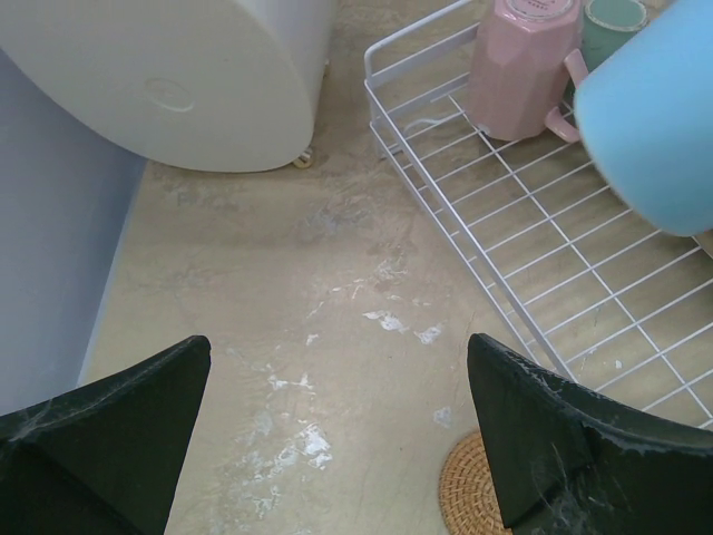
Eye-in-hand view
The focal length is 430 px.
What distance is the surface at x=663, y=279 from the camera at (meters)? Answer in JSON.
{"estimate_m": 0.374}
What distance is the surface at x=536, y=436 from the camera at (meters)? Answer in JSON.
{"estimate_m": 0.092}
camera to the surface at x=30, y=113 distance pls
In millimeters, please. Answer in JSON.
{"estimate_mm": 388}
